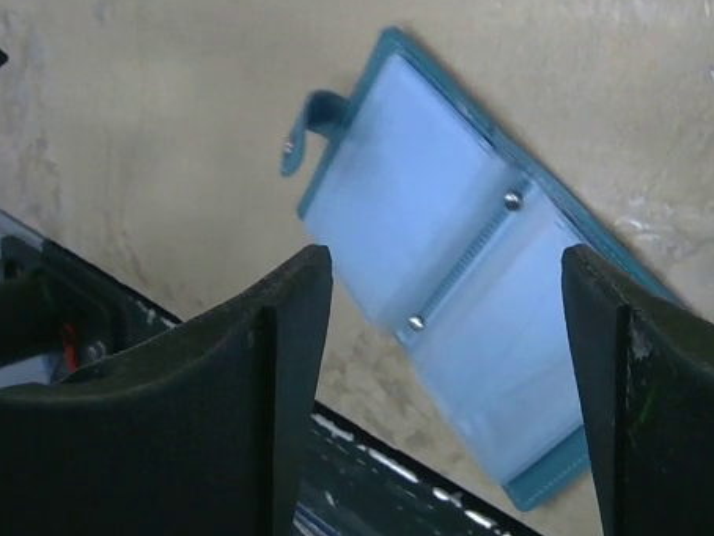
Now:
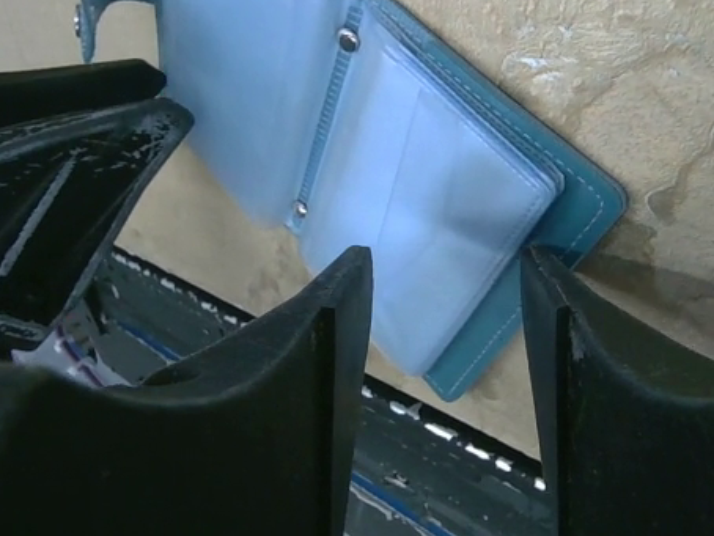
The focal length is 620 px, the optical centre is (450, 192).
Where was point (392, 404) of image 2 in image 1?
[435, 490]
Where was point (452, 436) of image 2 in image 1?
[491, 524]
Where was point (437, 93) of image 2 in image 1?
[563, 234]
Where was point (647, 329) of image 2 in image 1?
on the gripper
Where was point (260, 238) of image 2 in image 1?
[342, 324]
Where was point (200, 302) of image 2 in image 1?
hidden
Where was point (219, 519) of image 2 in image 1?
on the gripper
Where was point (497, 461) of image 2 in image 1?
out of view
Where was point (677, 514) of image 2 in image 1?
on the gripper
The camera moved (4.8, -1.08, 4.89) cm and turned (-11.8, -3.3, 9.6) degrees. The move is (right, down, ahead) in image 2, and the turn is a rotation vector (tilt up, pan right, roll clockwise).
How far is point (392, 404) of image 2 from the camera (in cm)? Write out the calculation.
Same point in image 1: (435, 490)
Lens distortion: small
Without the rotation = (435, 490) rotated by (11.8, 3.3, -9.6) degrees = (507, 342)
Parallax in x = 507 − 392 = 115 px
Pixels from centre = 507 − 450 = 57 px
Depth = (focal length × move right − pixels from centre × move ahead) / parallax = (620 × 4.8 − 57 × 4.89) / 115 = (2976 − 278.73) / 115 = 2697.27 / 115 = 23.5 cm
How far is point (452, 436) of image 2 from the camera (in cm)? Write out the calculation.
Same point in image 1: (491, 524)
Lens distortion: small
Without the rotation = (491, 524) rotated by (11.8, 3.3, -9.6) degrees = (563, 363)
Parallax in x = 563 − 452 = 111 px
Pixels from centre = 563 − 450 = 113 px
Depth = (focal length × move right − pixels from centre × move ahead) / parallax = (620 × 4.8 − 113 × 4.89) / 111 = (2976 − 552.57) / 111 = 2423.43 / 111 = 21.8 cm
